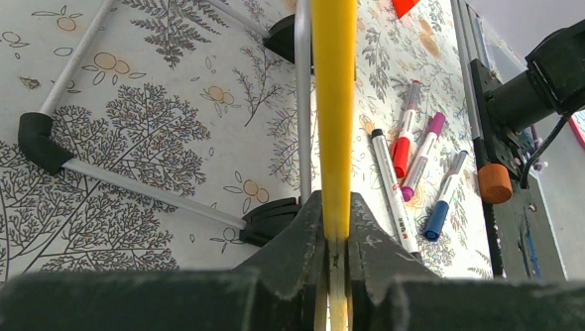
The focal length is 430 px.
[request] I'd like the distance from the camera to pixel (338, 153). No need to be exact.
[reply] 0.07 meters
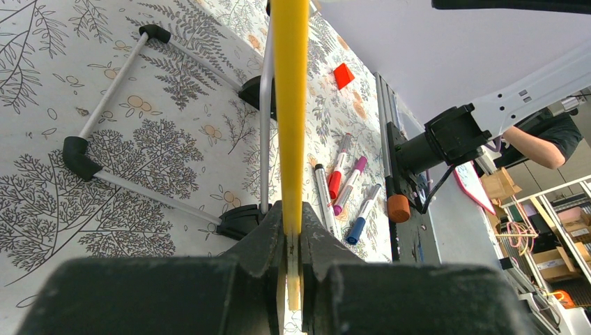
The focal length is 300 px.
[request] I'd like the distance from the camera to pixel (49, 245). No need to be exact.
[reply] 0.14 meters
